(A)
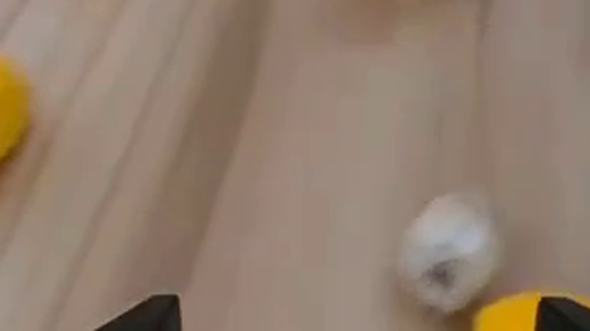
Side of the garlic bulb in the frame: right.
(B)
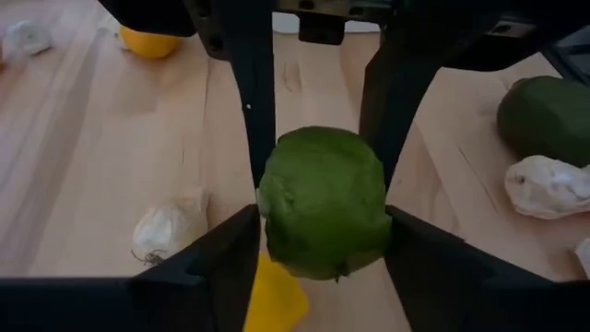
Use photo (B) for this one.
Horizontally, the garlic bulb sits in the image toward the right.
